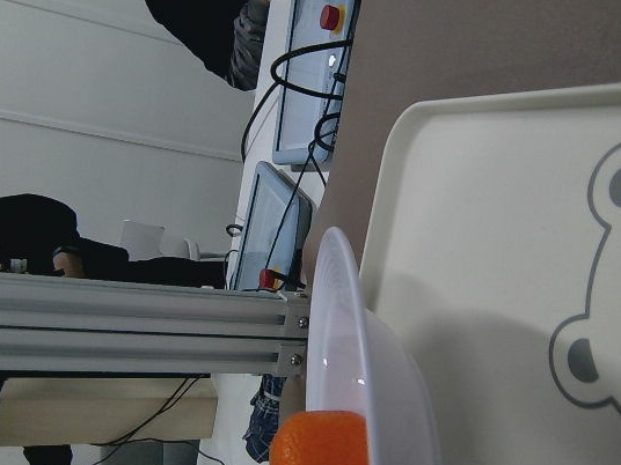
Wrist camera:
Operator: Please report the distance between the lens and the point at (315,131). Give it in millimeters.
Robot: 548 millimetres
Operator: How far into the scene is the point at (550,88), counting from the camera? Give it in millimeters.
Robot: 238 millimetres
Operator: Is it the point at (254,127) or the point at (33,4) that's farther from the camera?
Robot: the point at (33,4)
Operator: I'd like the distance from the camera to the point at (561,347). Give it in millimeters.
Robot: 214 millimetres
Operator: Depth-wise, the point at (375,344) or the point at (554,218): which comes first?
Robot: the point at (375,344)
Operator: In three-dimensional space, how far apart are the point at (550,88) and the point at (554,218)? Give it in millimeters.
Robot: 60 millimetres
